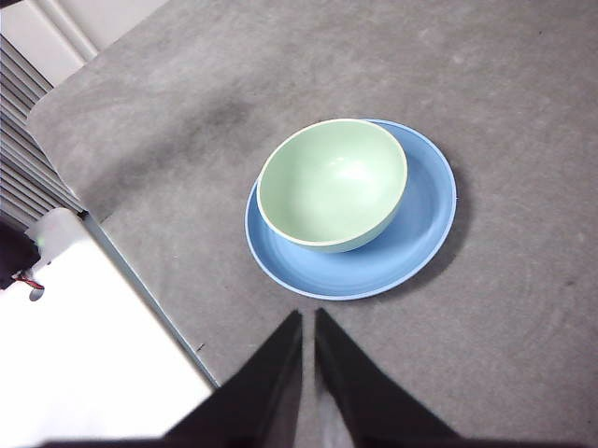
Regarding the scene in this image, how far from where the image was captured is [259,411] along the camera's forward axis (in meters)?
0.073

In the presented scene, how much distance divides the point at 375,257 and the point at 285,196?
10.4cm

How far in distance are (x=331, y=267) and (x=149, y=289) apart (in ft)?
0.630

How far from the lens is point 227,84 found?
0.571 meters

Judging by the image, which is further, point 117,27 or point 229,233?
point 117,27

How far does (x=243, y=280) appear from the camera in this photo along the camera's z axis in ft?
1.342

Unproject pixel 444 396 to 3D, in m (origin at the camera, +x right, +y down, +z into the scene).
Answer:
(0.101, 0.127, 0.310)

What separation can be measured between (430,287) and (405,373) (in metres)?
0.074

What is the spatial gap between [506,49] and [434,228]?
245 mm

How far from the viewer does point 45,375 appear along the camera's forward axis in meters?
0.414

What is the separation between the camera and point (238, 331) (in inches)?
15.06

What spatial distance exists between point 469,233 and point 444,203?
34mm

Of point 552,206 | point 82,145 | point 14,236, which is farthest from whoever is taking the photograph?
point 82,145

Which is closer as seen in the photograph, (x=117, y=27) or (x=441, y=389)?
(x=441, y=389)

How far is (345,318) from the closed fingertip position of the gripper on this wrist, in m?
0.245

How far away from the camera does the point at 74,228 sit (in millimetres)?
507

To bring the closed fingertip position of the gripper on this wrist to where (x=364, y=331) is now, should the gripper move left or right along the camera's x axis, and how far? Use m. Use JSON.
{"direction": "right", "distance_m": 0.047}

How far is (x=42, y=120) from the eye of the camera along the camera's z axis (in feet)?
2.127

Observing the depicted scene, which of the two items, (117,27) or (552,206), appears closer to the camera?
(552,206)

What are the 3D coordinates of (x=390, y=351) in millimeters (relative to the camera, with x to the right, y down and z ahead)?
(66, 103, 336)

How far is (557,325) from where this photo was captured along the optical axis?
12.34 inches

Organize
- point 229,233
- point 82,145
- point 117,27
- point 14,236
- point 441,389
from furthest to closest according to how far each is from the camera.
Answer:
point 117,27
point 82,145
point 14,236
point 229,233
point 441,389

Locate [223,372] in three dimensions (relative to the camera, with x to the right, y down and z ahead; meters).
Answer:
(-0.072, 0.130, 0.366)

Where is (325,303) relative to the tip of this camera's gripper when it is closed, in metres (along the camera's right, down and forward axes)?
(0.016, 0.042, 0.250)

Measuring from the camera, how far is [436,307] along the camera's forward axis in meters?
0.343

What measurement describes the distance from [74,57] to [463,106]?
1286 millimetres

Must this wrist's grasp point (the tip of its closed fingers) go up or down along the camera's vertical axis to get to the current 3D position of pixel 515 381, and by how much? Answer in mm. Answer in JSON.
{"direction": "down", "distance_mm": 84}
